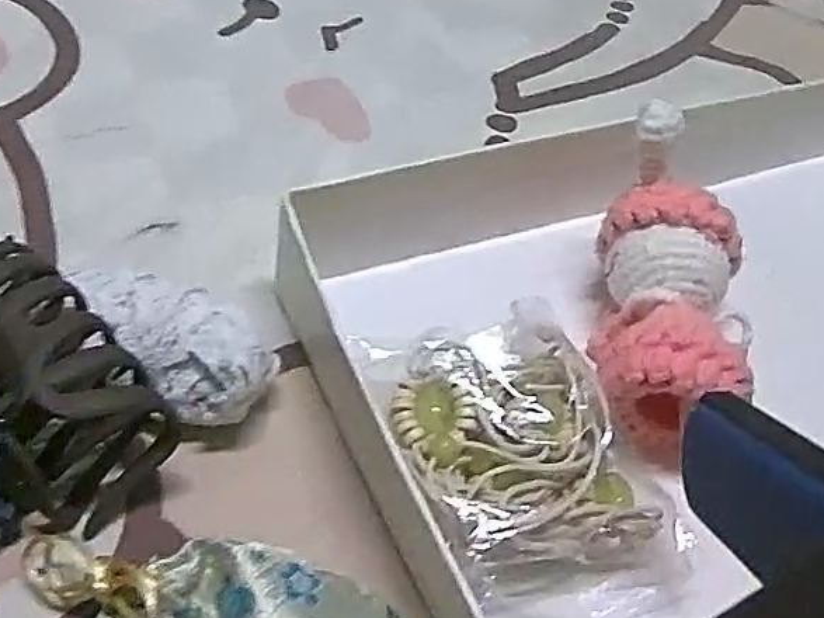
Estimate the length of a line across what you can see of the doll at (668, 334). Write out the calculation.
Actual span ≈ 12.8 cm
Edge pixels: (660, 101), (673, 463)
Apparent span = √((673 − 660)² + (463 − 101)²) = 362 px
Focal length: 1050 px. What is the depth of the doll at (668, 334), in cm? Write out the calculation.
Distance = focal length × actual span / apparent span = 1050 × 12.8 / 362 = 37.1 cm
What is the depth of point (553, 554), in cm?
29.7
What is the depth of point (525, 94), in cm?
49.2
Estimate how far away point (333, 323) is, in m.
0.323
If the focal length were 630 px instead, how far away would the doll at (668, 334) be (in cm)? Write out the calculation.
Distance = focal length × actual span / apparent span = 630 × 12.8 / 362 = 22.3 cm
